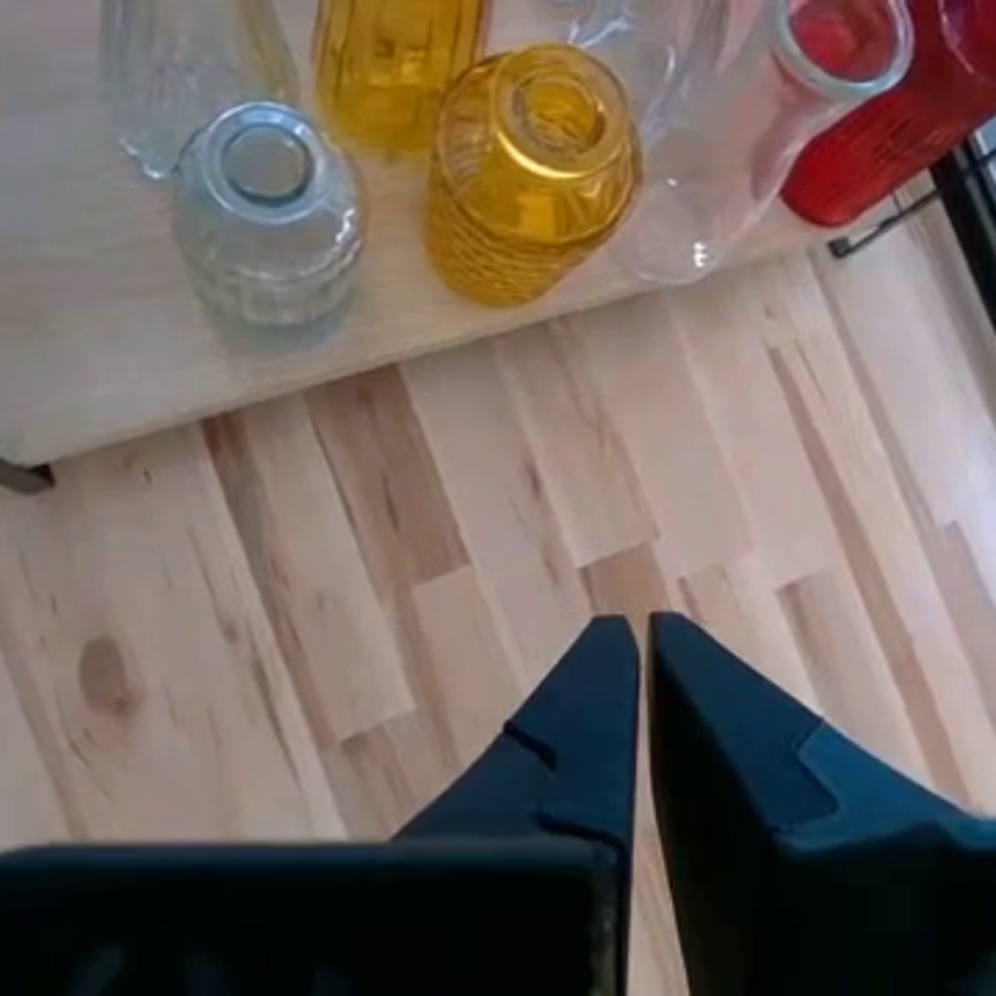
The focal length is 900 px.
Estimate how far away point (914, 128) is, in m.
0.347
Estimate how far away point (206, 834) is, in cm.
35.3
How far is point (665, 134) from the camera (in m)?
0.343
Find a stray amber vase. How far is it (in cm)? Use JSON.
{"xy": [540, 148], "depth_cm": 28.0}
